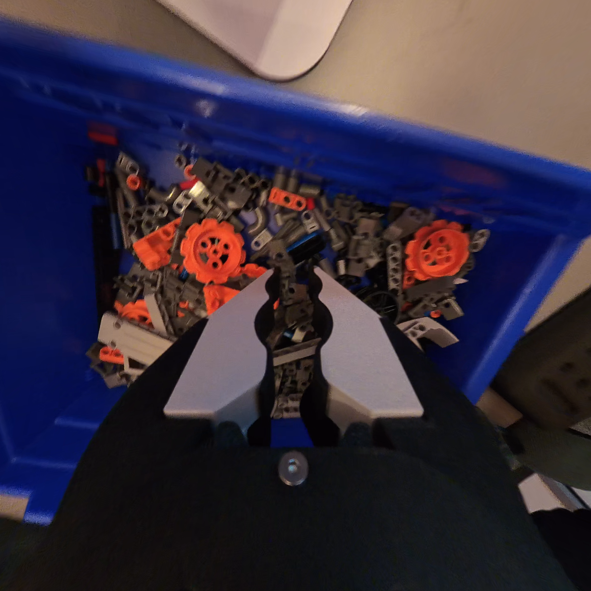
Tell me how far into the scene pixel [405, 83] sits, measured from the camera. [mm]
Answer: 144 mm, roughly.
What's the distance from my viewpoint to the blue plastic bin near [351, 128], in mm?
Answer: It's 67 mm away.
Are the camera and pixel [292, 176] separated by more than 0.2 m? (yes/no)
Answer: no
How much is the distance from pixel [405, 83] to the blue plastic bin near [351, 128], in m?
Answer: Estimated: 0.120 m.
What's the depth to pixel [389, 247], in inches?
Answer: It's 6.4 in away.
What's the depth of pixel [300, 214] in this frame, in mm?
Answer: The camera is 165 mm from pixel [300, 214].
